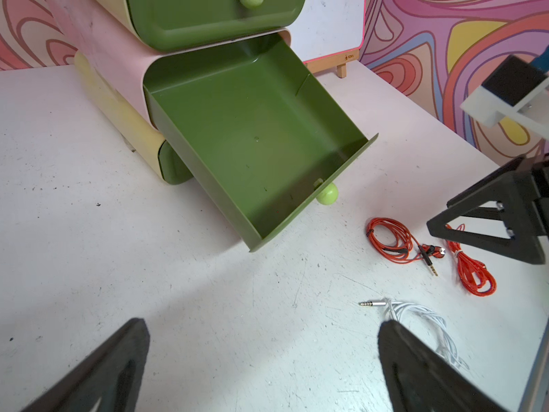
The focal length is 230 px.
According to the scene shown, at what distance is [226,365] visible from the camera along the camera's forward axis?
0.205 metres

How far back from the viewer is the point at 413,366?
0.079m

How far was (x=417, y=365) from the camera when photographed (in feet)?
0.250

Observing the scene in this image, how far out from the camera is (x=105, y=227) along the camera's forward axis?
245 mm

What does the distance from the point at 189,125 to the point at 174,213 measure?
0.321ft

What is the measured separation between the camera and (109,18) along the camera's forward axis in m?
0.187

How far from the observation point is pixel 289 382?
8.25 inches

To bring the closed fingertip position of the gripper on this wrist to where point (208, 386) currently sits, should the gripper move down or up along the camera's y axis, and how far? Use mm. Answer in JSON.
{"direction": "down", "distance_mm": 93}

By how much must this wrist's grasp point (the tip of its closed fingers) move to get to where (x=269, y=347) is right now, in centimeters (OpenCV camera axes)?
(-0.3, 7.7, 12.5)

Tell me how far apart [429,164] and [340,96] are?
0.747 feet

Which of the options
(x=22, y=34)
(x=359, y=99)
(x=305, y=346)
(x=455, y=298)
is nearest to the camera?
(x=305, y=346)

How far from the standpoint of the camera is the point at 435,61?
58.6cm

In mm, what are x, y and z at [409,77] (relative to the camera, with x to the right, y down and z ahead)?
(375, -336, 645)

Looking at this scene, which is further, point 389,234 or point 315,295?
point 389,234

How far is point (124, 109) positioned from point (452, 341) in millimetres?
428

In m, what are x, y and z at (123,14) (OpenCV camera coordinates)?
(-0.102, -0.121, 0.150)

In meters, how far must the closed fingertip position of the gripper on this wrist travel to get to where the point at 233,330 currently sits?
0.145

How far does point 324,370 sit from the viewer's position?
8.69 inches

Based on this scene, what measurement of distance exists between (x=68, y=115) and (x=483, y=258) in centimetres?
63.1

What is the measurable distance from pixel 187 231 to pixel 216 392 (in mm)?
148

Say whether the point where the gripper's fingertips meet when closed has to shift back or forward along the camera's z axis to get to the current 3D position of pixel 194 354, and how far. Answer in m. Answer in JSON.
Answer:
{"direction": "forward", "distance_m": 0.108}

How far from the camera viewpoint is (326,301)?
0.258 m

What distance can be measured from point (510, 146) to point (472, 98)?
482 millimetres

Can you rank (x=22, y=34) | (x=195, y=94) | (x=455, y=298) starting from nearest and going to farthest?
(x=195, y=94), (x=455, y=298), (x=22, y=34)

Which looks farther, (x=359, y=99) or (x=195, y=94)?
(x=359, y=99)

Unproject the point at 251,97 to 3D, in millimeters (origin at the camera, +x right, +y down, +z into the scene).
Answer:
(-30, -130, 293)
